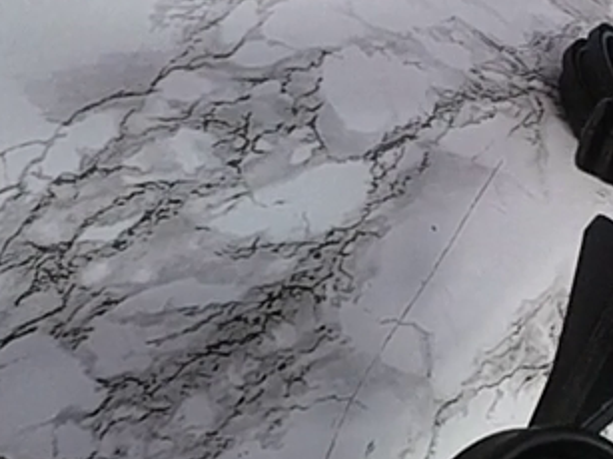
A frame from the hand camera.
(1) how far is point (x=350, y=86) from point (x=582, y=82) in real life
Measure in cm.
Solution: About 14.6 centimeters.
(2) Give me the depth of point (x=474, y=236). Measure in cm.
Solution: About 29.0 centimeters.
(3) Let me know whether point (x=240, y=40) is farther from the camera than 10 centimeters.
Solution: Yes.
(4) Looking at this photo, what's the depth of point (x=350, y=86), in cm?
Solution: About 28.7 centimeters.
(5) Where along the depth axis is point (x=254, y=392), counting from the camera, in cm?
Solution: About 21.3 centimeters.
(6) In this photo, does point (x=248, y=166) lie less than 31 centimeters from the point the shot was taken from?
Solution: Yes.
